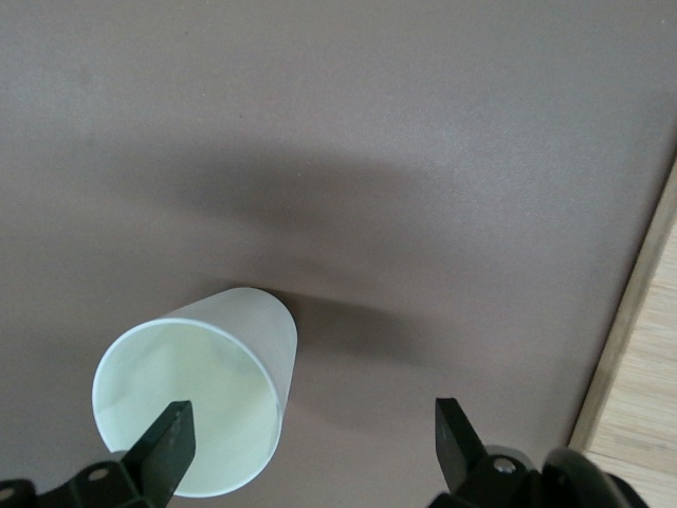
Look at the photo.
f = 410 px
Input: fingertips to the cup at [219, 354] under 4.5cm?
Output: no
